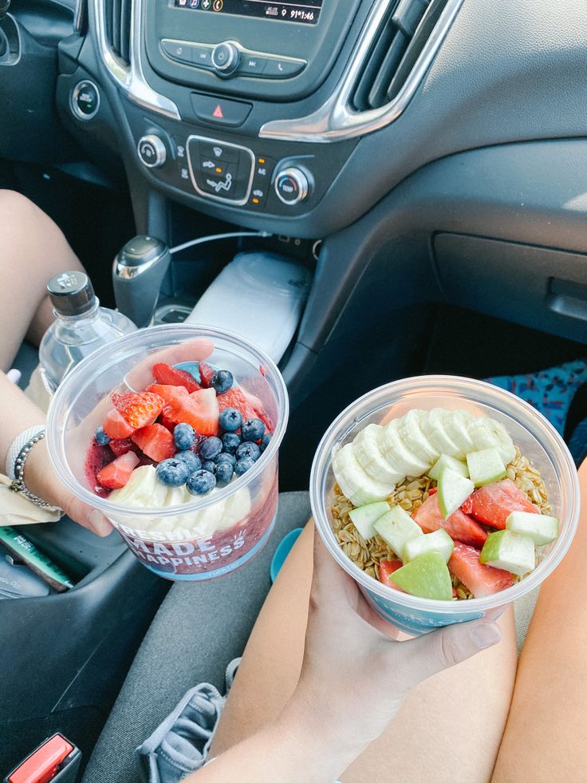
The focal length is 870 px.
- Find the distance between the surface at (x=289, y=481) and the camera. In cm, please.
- 67.6 centimeters
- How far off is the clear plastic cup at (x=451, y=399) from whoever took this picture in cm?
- 44.9 centimeters
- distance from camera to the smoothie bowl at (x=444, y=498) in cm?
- 37.7 centimeters
